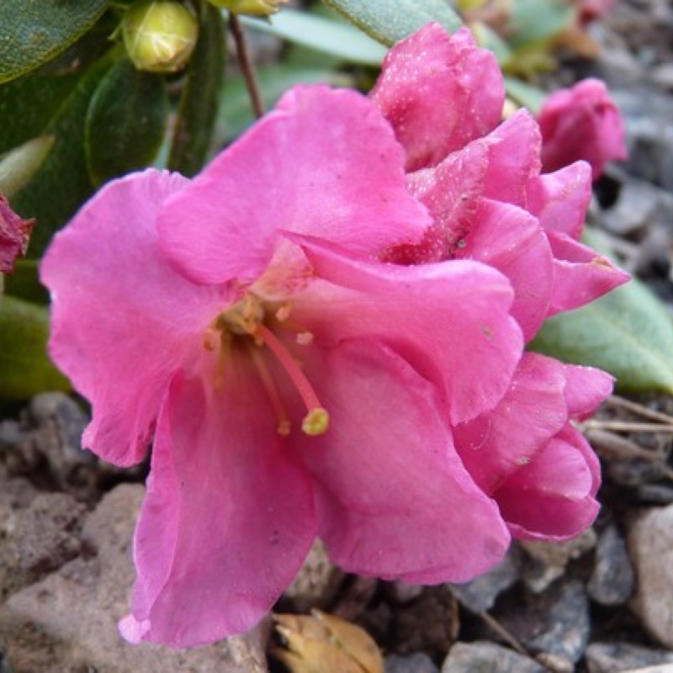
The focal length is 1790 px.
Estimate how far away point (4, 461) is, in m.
0.188
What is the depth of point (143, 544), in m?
0.145
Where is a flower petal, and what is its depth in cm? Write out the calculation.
Position in the image: (122, 311)
Edges: (122, 180), (122, 463)
Apparent size = 463 - 180 = 283 px
True size ≈ 2.2 cm
Depth = focal length × true size / apparent size = 1790 × 2.2 / 283 = 13.9 cm
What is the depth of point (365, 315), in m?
0.154
